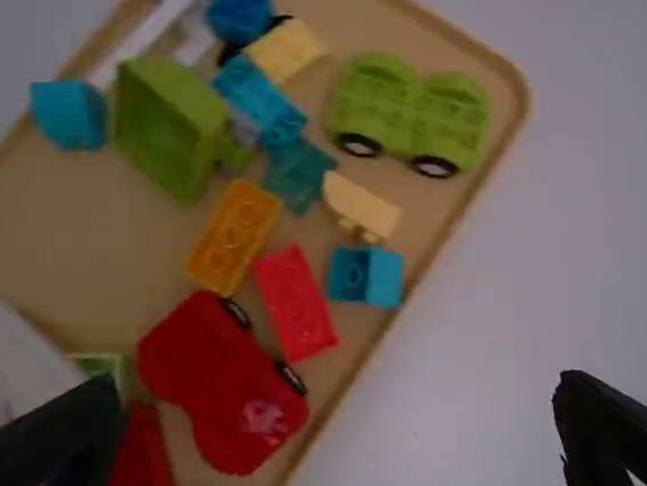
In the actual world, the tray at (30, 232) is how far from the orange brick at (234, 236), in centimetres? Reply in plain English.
They're about 13.5 centimeters apart.

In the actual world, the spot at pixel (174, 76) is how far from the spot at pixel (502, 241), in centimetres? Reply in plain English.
They're about 21.7 centimeters apart.

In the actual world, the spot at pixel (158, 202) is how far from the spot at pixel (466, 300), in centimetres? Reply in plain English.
They're about 20.4 centimeters apart.

